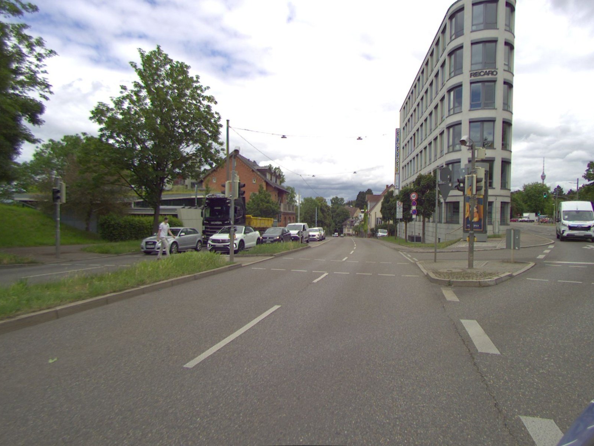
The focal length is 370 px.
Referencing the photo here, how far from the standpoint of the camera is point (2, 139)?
17.0 metres

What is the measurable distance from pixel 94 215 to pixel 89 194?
2.48 meters

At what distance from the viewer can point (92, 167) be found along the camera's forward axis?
27.6 meters

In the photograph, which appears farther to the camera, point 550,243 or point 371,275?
point 550,243

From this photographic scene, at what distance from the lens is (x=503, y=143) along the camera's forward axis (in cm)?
3197

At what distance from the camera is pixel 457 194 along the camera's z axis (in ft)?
110

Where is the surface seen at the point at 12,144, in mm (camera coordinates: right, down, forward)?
(-13938, -3710, 18445)

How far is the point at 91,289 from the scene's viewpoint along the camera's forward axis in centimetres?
710

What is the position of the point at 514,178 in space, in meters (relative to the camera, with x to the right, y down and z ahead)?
(20.17, -3.92, 33.58)

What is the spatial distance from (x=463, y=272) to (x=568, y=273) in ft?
10.2

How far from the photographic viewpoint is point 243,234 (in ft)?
65.7

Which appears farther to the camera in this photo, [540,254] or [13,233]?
[13,233]

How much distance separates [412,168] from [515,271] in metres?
45.9

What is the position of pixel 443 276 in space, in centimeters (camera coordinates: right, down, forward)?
(375, 132, 934)

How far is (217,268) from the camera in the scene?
10.8 meters

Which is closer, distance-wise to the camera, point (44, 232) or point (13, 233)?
point (13, 233)

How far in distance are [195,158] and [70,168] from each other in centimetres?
1129

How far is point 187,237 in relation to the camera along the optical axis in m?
20.9

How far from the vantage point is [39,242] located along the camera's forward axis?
2209 cm

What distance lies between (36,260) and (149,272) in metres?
9.18

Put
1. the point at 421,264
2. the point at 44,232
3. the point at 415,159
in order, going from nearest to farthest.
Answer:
the point at 421,264 → the point at 44,232 → the point at 415,159

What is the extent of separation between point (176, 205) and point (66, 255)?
822 inches

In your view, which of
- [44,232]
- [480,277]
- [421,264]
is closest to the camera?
[480,277]
